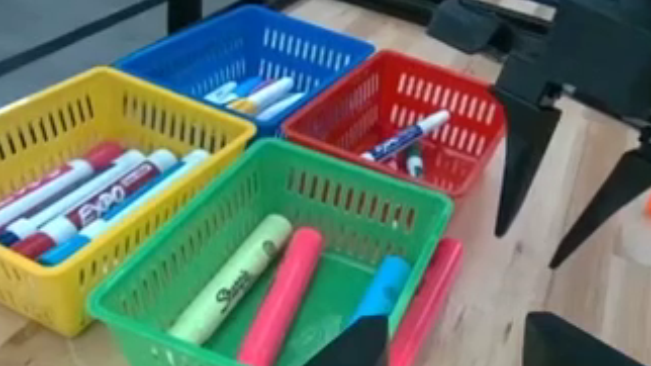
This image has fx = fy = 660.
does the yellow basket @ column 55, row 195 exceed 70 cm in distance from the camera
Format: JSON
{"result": false}
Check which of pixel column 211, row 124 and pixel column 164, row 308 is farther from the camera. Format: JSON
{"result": "pixel column 211, row 124"}
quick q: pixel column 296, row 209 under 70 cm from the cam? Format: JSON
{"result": true}
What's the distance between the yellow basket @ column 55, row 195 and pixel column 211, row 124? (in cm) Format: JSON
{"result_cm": 9.1}
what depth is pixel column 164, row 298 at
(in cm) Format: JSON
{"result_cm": 30.9}
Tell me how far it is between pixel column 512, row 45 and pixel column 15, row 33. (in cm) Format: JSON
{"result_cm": 264.4}
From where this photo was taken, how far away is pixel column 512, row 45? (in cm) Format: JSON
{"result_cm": 31.3}
